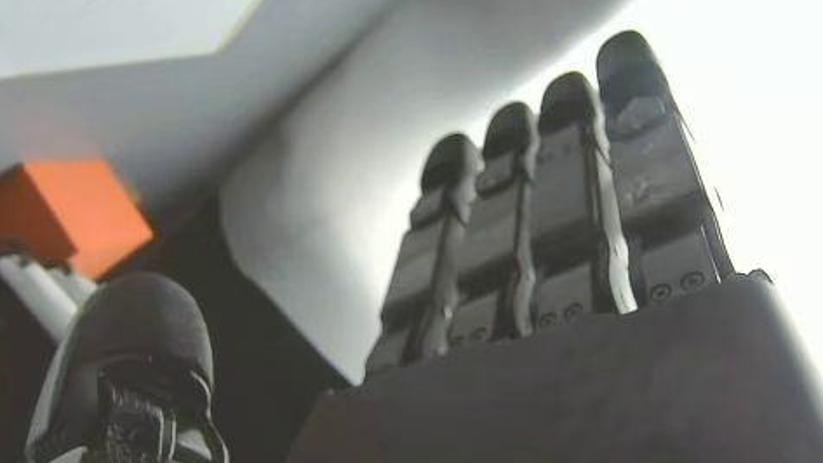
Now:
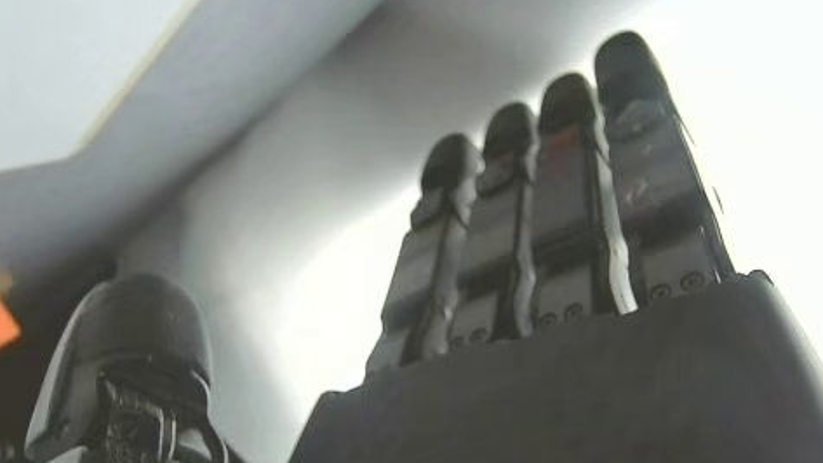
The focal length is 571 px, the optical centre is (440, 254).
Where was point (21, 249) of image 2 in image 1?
[149, 163]
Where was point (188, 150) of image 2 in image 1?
[299, 67]
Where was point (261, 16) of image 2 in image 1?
out of view
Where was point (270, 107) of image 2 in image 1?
[372, 24]
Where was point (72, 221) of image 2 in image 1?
[193, 137]
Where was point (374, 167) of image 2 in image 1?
[475, 79]
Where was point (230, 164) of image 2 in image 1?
[331, 86]
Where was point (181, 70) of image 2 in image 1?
out of view
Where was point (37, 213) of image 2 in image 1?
[172, 119]
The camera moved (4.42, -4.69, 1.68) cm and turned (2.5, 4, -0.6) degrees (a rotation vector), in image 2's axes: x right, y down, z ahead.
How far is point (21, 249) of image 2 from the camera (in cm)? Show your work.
Same point in image 1: (149, 163)
Lens distortion: small
Without the rotation = (149, 163) rotated by (-2.5, -4, 0.6) degrees = (100, 182)
Shift in x = 100 - 21 = 79 px
Pixels from centre = 100 - 440 = -340 px
Depth = (focal length * move right - pixels from centre * move ahead) / shift = (571 * 4.42 - (-340) * 1.68) / 79 = (2523.82 - (-571.2)) / 79 = 3095.02 / 79 = 39.2 cm
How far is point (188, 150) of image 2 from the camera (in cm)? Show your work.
Same point in image 1: (299, 67)
Lens distortion: small
Without the rotation = (299, 67) rotated by (-2.5, -4, 0.6) degrees = (260, 89)
Shift in x = 260 - 188 = 72 px
Pixels from centre = 260 - 440 = -180 px
Depth = (focal length * move right - pixels from centre * move ahead) / shift = (571 * 4.42 - (-180) * 1.68) / 72 = (2523.82 - (-302.4)) / 72 = 2826.22 / 72 = 39.3 cm
